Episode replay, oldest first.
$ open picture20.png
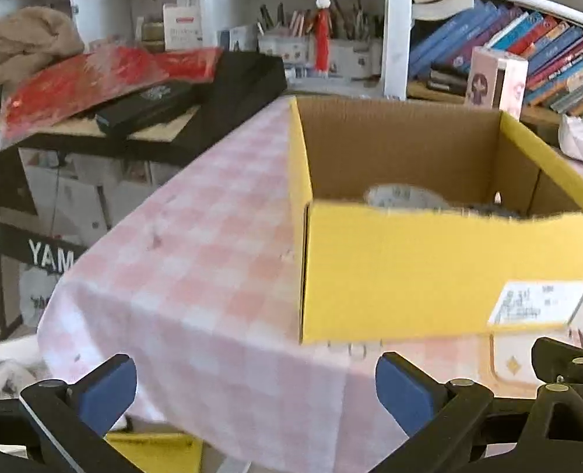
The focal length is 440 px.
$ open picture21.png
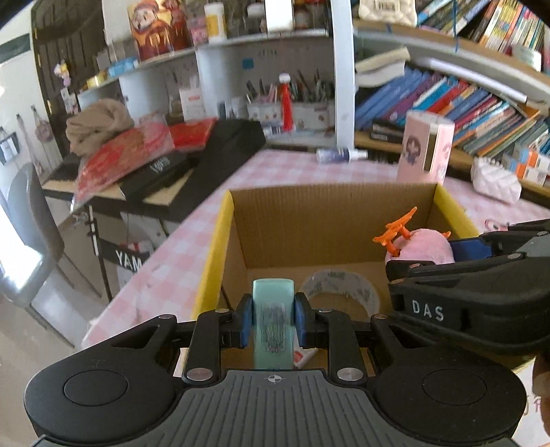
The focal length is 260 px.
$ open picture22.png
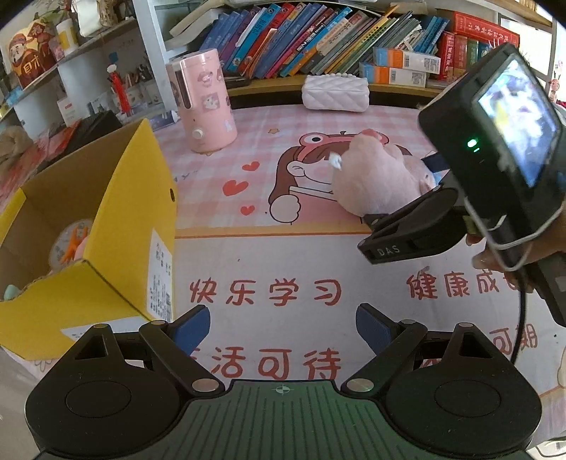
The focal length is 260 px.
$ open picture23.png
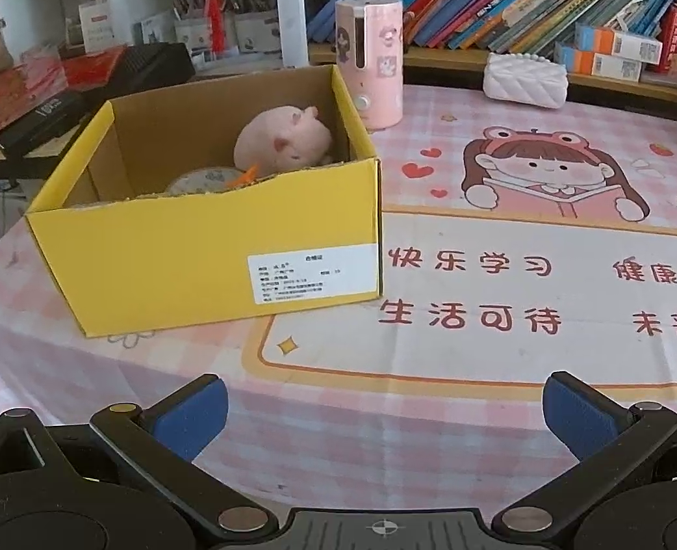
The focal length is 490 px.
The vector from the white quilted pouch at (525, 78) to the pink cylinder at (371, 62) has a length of 0.241 m.
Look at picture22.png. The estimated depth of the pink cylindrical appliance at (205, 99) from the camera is 0.331 m.
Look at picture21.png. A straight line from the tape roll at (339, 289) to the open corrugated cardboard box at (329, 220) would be 0.077 m long.
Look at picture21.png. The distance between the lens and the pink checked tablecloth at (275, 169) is 0.545 m.
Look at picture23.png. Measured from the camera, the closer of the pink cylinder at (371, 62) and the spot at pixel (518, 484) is the spot at pixel (518, 484).
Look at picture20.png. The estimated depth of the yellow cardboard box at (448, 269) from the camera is 0.272 m.
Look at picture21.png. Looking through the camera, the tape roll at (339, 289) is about 0.278 m away.
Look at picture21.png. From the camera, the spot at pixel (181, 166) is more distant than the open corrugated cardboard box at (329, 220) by 0.227 m.
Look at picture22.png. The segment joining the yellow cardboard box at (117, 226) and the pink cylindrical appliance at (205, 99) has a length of 0.266 m.
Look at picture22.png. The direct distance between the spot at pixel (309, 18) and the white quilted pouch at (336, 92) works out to 0.218 m.
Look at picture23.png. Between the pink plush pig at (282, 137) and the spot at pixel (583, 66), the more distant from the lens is the spot at pixel (583, 66).
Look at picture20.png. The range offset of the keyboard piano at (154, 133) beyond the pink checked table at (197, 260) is 0.231 m.
